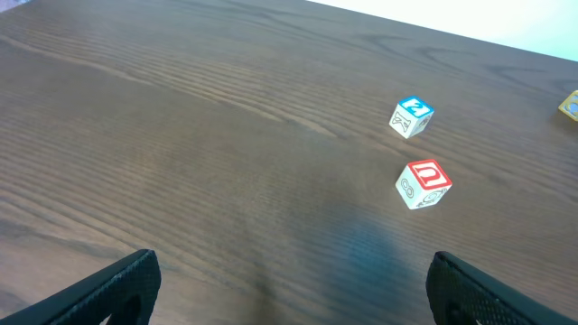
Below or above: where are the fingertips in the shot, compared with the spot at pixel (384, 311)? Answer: The fingertips appear above the spot at pixel (384, 311) in the shot.
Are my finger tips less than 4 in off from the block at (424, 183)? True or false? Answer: False.
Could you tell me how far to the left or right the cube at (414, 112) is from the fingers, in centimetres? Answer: Looks like 12.9 cm to the right.
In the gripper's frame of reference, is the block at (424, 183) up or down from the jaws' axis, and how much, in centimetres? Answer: You'd move 5.1 cm down.
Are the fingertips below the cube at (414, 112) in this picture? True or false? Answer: True.
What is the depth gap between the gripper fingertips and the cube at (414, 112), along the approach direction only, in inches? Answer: About 9.0 in.
